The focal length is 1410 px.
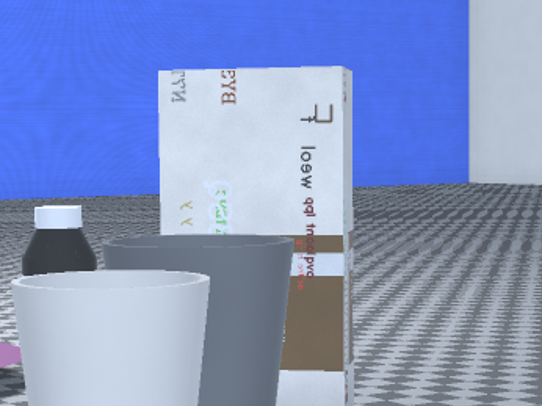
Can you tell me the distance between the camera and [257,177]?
2.288ft

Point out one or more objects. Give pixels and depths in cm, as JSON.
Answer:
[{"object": "box", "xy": [281, 185], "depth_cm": 69.6}, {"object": "cup", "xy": [113, 403], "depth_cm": 48.4}]

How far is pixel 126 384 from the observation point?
484 mm

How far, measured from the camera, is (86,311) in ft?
1.571

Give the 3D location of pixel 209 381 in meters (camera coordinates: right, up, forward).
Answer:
(-0.025, -0.073, 0.575)

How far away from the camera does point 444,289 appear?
1367mm

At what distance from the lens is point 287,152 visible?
2.278 feet

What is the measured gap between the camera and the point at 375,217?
2.632 m

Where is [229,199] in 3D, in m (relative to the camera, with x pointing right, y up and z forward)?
(-0.021, 0.002, 0.701)

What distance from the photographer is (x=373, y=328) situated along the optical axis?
42.89 inches

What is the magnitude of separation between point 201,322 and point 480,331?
593 millimetres

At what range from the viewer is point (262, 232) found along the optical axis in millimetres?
698

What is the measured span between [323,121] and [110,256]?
0.499 feet
